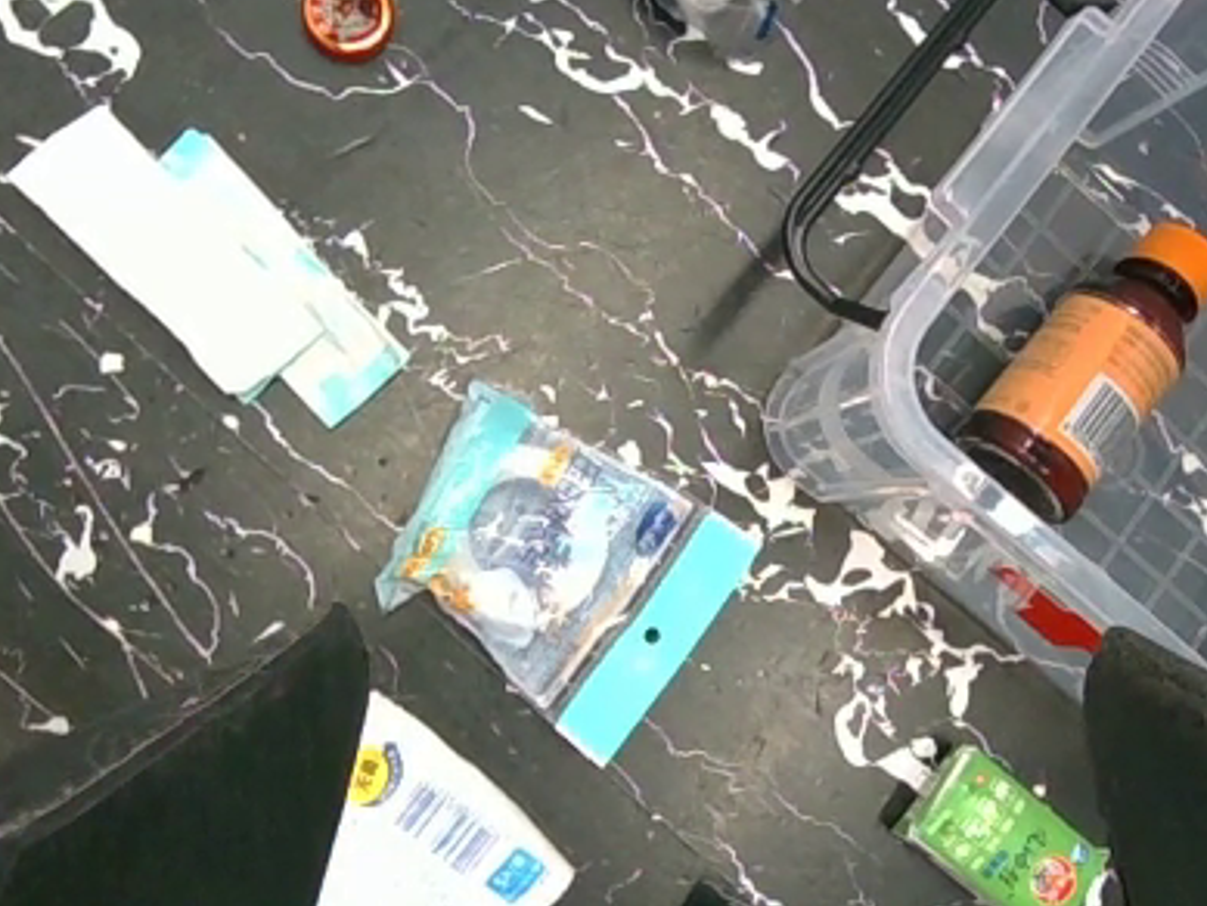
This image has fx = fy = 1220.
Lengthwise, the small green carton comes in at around 6.1 cm.
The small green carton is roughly 3.5 cm across.
